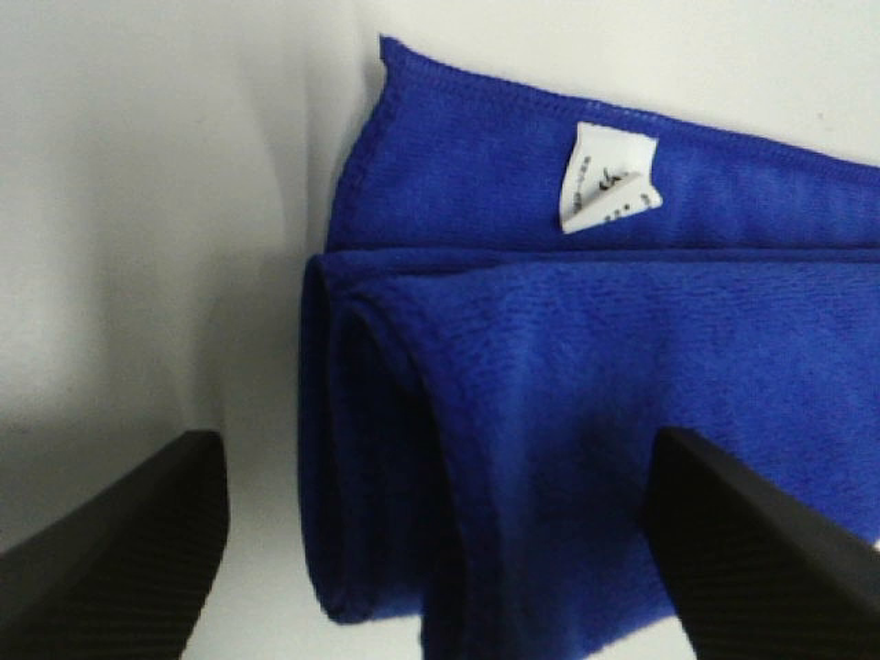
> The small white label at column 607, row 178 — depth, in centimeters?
16.6
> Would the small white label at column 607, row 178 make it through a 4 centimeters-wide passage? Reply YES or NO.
YES
